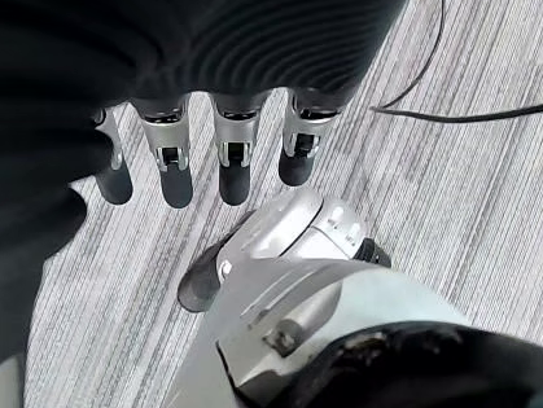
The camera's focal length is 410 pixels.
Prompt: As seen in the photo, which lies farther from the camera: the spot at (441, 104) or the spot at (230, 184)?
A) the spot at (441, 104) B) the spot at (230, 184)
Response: A)

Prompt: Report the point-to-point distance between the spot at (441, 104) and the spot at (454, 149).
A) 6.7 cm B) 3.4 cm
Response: A)

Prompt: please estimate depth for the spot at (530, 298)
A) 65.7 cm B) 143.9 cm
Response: A)

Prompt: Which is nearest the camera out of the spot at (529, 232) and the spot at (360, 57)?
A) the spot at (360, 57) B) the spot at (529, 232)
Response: A)

